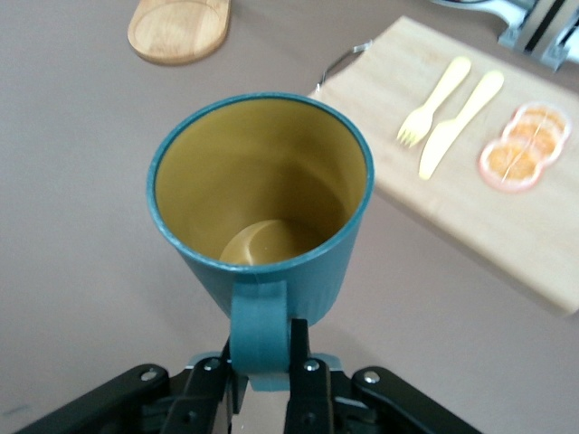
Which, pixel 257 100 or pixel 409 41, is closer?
pixel 257 100

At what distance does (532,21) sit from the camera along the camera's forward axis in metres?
0.422

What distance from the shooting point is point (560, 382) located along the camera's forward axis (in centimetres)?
27.8

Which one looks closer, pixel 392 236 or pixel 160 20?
pixel 392 236

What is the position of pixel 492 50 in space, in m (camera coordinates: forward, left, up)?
(0.457, -0.264, 0.225)

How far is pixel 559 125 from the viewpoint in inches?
14.59

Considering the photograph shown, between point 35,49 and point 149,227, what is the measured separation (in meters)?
0.356

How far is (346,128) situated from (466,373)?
0.251m

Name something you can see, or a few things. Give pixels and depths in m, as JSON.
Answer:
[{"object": "cup", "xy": [262, 208], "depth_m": 0.198}]

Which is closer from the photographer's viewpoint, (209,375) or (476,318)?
(209,375)

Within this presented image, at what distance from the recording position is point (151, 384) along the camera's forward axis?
106 mm

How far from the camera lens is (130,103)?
43.6 cm

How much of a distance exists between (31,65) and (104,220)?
290mm

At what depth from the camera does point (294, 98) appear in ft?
0.469

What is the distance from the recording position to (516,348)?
0.955 feet

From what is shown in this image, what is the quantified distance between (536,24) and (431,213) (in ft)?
0.961

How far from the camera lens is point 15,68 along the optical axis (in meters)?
0.473

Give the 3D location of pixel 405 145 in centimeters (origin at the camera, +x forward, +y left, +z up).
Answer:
(37.0, -12.0, 8.0)
